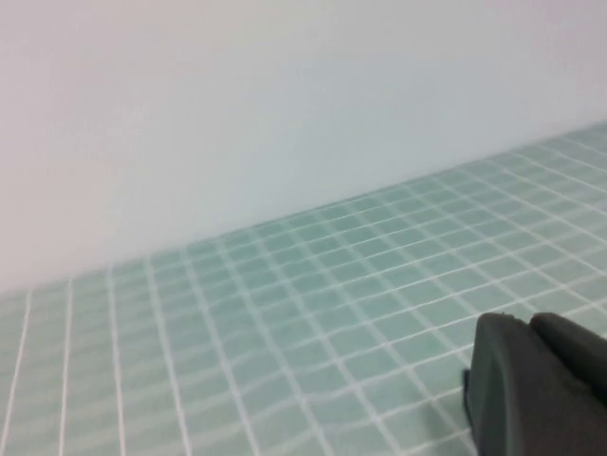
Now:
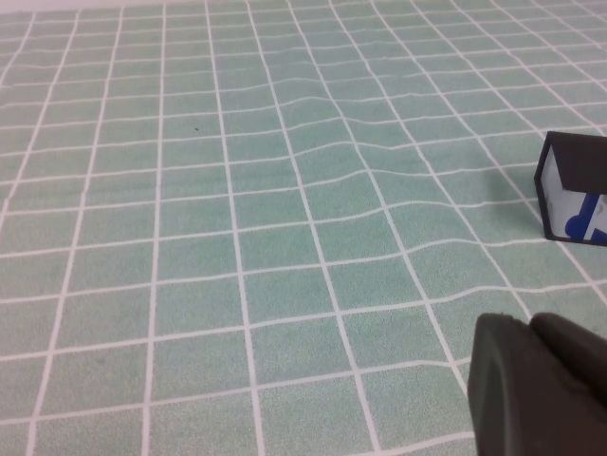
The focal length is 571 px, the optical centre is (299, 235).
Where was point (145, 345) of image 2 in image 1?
out of view
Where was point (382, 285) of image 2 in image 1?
out of view
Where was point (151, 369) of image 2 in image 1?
out of view
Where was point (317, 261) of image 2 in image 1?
out of view
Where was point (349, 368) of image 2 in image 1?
out of view
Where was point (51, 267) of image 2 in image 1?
out of view
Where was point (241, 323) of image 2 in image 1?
out of view
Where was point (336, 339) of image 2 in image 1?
out of view
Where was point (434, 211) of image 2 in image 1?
out of view
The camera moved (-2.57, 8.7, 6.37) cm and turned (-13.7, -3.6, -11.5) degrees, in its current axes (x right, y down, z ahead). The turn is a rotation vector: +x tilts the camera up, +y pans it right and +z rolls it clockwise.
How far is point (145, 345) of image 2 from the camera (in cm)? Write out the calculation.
In image 1: out of view, so can't triangulate
Depth ≈ 29.3 cm
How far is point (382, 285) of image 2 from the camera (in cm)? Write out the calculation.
In image 1: out of view, so can't triangulate
Depth ≈ 31.9 cm
